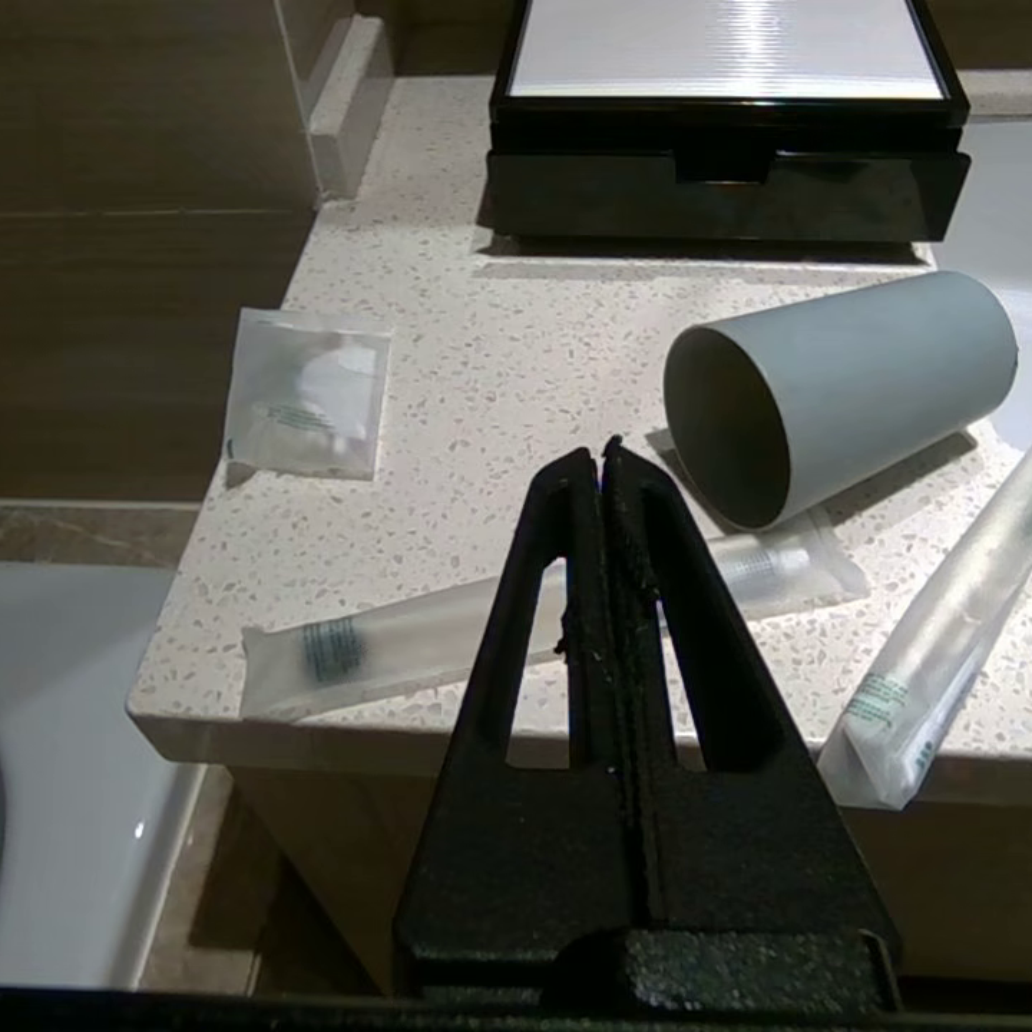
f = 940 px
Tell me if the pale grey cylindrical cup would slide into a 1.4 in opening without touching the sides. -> No.
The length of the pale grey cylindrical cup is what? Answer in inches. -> 5.0 in.
